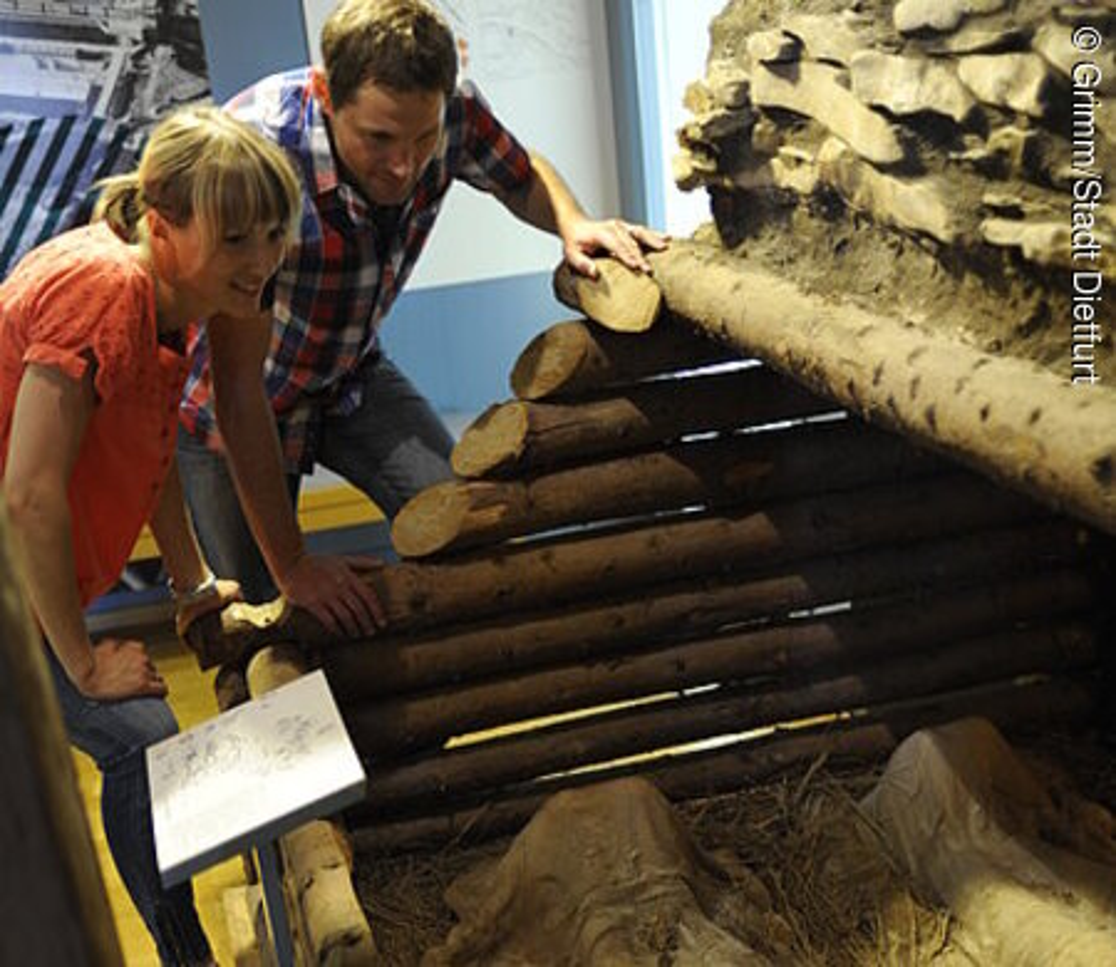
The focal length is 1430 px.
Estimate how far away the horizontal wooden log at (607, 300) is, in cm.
365.9
